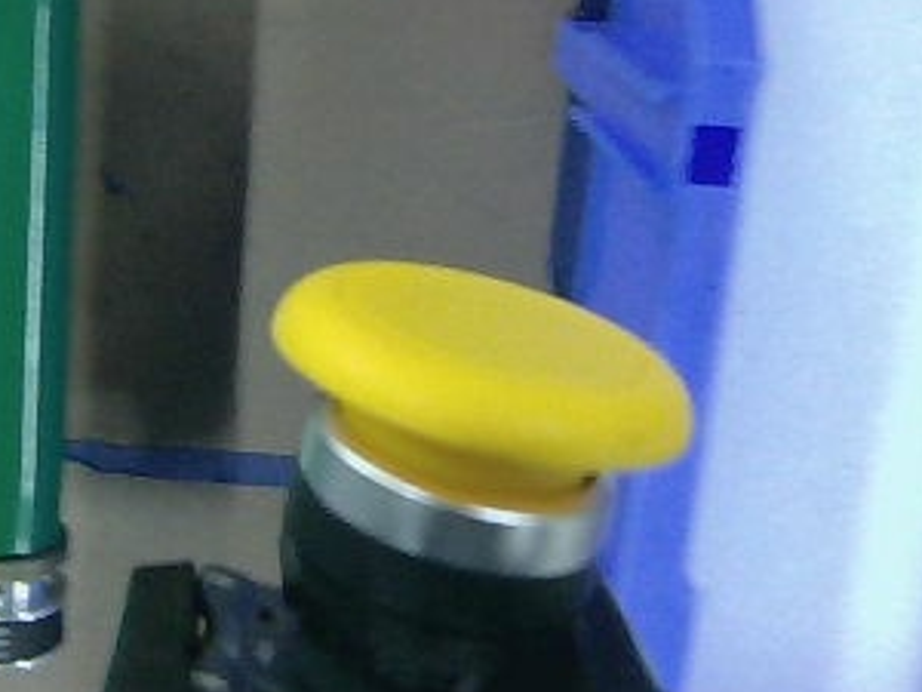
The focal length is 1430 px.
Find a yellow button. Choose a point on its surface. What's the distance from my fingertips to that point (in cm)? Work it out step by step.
Where the fingertips would meet: pixel (363, 653), depth ≈ 16.0 cm
Yellow button: pixel (487, 392), depth ≈ 13.7 cm
Forward = object depth - fingertip depth = 13.7 - 16.0 = -2.3 cm
Right of the fingertips ≈ 1.0 cm
Down from the fingertips ≈ -3.3 cm
Straight-line distance = √(forward² + right² + down²) = √((-2.3)² + 1.0² + (-3.3)²) = 4.1 cm
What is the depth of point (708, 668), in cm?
37.9
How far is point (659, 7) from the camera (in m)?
0.307
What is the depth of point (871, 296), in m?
0.359
